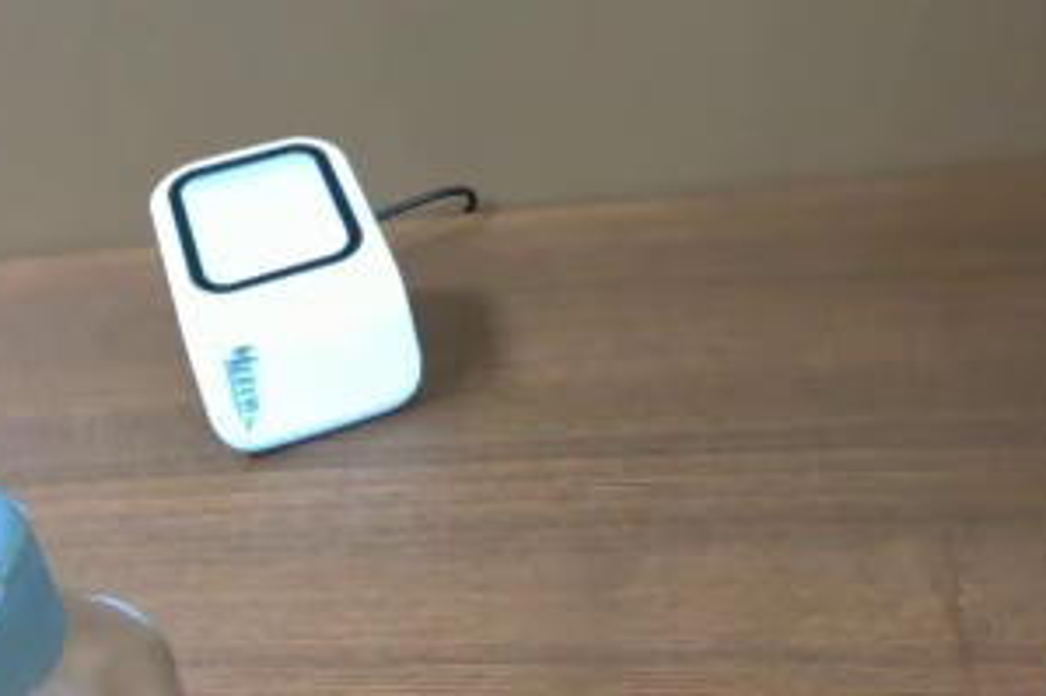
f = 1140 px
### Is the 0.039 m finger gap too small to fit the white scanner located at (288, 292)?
yep

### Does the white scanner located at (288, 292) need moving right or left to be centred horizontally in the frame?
right

